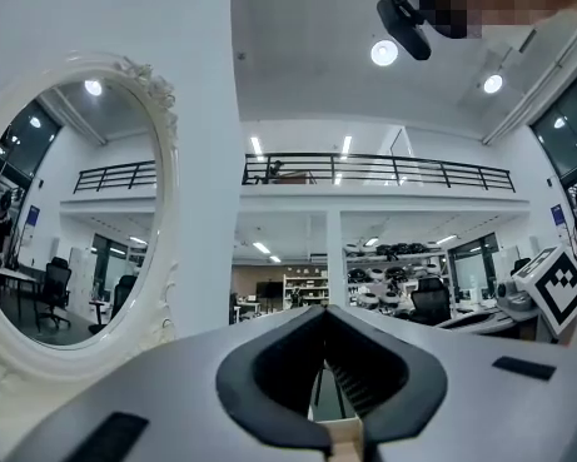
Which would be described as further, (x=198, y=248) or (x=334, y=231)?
(x=334, y=231)

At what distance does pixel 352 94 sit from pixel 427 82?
6.293 ft

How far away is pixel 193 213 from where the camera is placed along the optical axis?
0.68 meters

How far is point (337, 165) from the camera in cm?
361.4

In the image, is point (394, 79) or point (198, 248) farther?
point (394, 79)

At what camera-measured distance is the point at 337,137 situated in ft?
14.68

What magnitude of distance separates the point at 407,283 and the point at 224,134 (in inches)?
130.97

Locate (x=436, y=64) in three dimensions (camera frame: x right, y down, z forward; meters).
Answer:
(3.179, -3.749, 2.456)

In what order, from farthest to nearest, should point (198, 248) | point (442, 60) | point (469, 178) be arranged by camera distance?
point (469, 178)
point (442, 60)
point (198, 248)

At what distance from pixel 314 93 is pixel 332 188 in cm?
252.5

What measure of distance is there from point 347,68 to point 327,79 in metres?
0.52

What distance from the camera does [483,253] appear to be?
14.109ft

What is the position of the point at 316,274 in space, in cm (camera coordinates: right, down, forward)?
(86.5, 142.9, 600.7)

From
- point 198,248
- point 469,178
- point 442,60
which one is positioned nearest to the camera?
point 198,248

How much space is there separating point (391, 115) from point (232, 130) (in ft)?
15.43

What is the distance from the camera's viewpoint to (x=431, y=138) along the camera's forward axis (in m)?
3.88

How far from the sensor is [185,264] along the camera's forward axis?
0.64 m

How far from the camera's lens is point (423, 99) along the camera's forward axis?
3.28 m

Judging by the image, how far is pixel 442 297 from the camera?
1.83 metres

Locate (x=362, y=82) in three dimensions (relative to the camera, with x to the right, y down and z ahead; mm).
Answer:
(1573, -3399, 3292)

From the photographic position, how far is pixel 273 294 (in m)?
6.12

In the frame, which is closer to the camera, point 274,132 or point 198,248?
point 198,248

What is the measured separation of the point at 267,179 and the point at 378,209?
2.15m
